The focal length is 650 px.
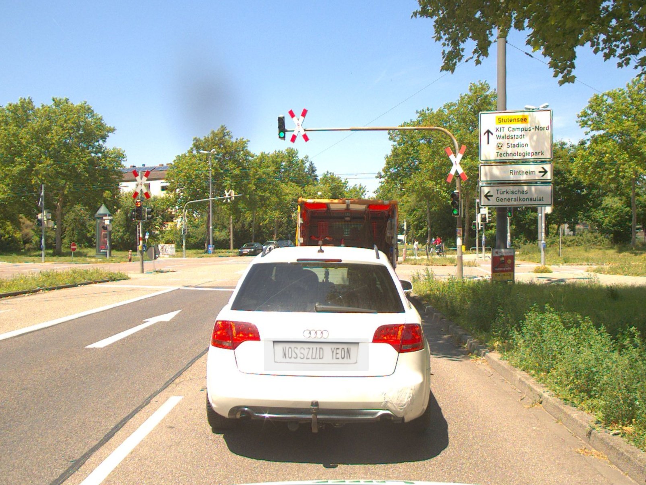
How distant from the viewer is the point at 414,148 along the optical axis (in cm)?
6860

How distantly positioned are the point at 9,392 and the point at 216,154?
68.0 metres

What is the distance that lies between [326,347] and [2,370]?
5006 mm

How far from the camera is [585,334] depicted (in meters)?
6.74

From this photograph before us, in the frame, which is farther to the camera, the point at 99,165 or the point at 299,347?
the point at 99,165

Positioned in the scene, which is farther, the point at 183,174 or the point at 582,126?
the point at 183,174

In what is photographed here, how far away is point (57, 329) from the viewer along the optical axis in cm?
1101

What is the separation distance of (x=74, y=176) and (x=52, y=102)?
9669mm

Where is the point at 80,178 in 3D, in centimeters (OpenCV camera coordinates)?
(-2489, -624, 6697)

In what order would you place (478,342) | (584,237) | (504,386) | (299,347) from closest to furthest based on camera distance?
(299,347), (504,386), (478,342), (584,237)

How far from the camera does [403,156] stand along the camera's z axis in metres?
68.3

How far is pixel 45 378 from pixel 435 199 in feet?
212

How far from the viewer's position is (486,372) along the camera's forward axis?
7.60 meters

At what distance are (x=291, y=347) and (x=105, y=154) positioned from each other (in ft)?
230

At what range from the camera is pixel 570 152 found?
206 feet

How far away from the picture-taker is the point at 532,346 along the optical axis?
294 inches

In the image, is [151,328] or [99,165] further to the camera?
[99,165]

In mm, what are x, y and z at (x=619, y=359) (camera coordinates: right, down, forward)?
(2638, 988, 5771)

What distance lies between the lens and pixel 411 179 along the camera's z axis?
202 ft

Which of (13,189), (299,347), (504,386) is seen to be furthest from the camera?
(13,189)

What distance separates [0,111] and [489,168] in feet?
236

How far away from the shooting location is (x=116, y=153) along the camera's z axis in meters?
70.1

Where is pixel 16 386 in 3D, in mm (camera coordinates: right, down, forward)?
(-3168, 1423, 6778)
